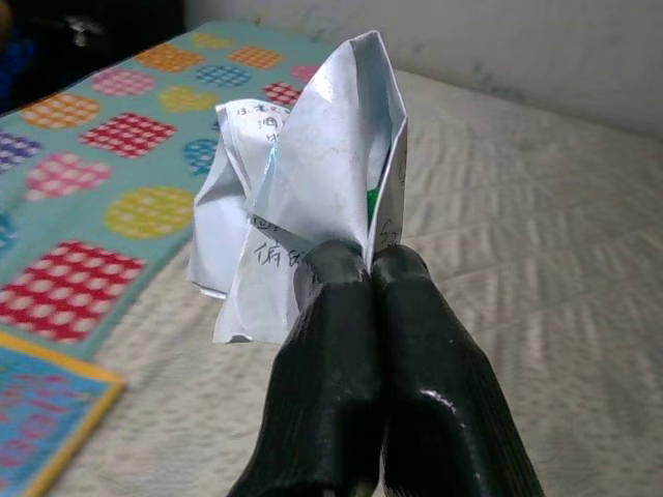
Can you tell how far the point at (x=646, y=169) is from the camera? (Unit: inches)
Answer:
40.8 inches
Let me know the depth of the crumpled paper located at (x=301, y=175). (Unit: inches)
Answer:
4.3 inches
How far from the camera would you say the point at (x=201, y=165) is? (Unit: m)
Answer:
0.759 meters
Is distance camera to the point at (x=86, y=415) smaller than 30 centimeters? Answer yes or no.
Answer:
no
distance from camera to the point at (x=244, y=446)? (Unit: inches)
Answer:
16.3 inches
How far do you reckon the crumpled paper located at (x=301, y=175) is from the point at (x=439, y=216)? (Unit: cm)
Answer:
66.8 centimeters
